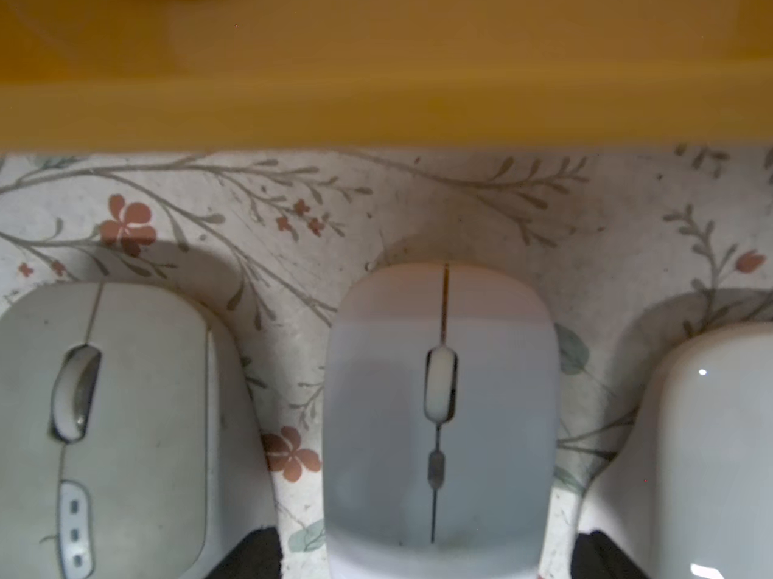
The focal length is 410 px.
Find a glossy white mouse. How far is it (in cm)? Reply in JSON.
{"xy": [442, 357], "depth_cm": 9.3}
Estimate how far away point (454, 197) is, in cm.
10.3
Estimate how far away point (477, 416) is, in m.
0.094
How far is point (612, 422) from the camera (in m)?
0.117
